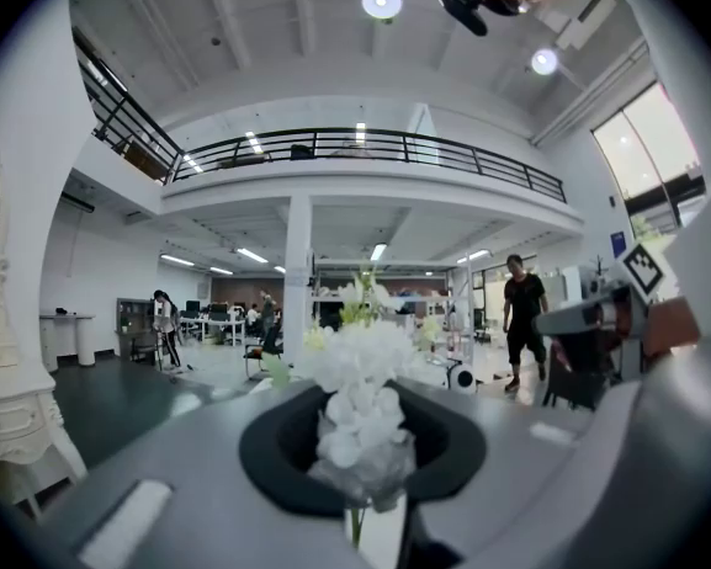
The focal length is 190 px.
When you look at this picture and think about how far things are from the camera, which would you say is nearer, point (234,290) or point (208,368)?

point (208,368)

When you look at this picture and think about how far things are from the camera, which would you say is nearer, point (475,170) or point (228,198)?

point (228,198)

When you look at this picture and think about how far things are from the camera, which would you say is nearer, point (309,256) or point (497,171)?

point (309,256)

